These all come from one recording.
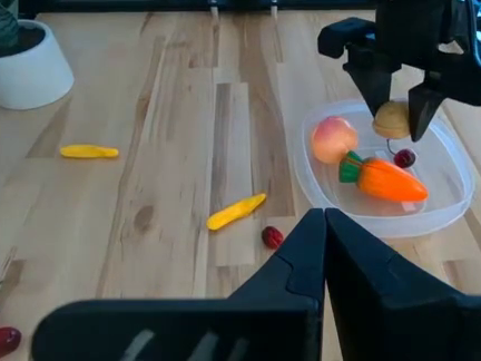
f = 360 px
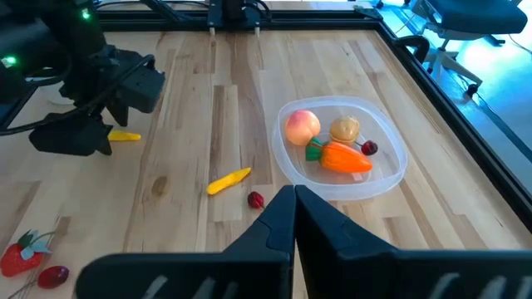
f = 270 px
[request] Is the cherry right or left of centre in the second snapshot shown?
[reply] Left.
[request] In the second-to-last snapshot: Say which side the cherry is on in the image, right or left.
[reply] Left.
